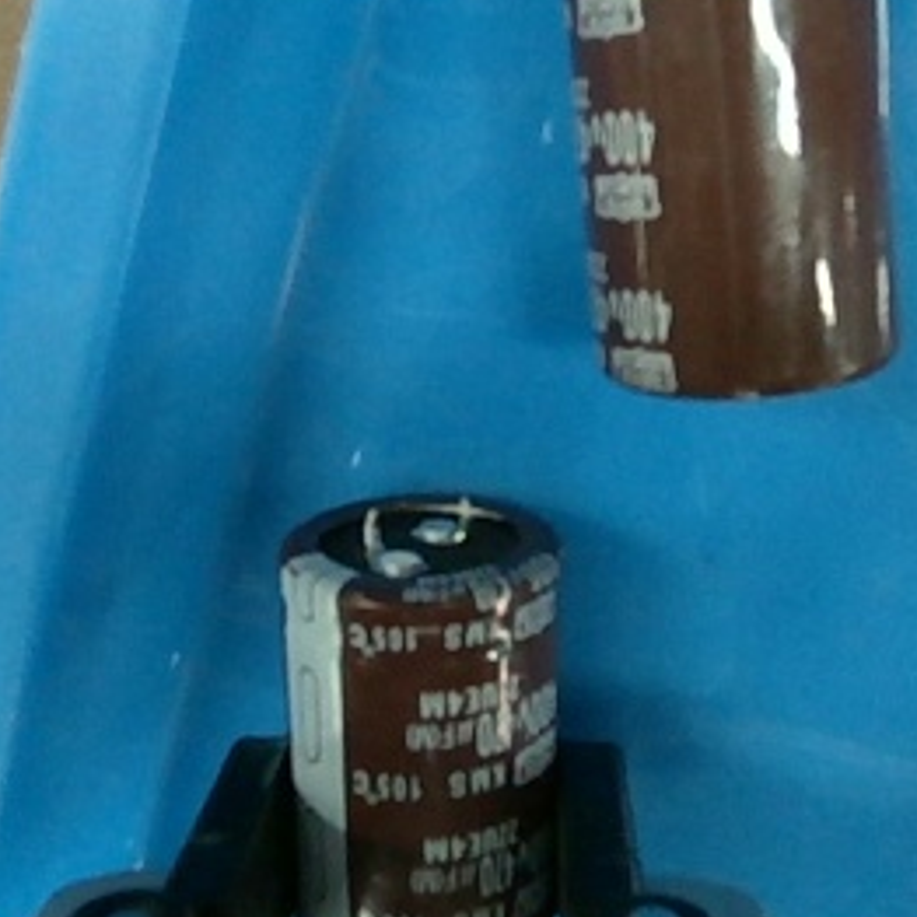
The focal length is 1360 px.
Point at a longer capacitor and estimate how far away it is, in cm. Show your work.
Location: (740, 22)
Edges: (572, 45), (883, 27)
Apparent size = sqrt((883 - 572)^2 + (45 - 27)^2) = 312 px
Real size ≈ 2.7 cm
Distance = focal length * real size / apparent size = 1360 * 2.7 / 312 = 11.8 cm
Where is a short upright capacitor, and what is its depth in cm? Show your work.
Location: (425, 705)
Edges: (288, 743), (558, 743)
Apparent size = 558 - 288 = 270 px
Real size ≈ 2.8 cm
Distance = focal length * real size / apparent size = 1360 * 2.8 / 270 = 14.1 cm
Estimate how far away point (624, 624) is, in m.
0.159
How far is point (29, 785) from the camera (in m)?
0.146
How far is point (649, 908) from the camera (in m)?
0.120
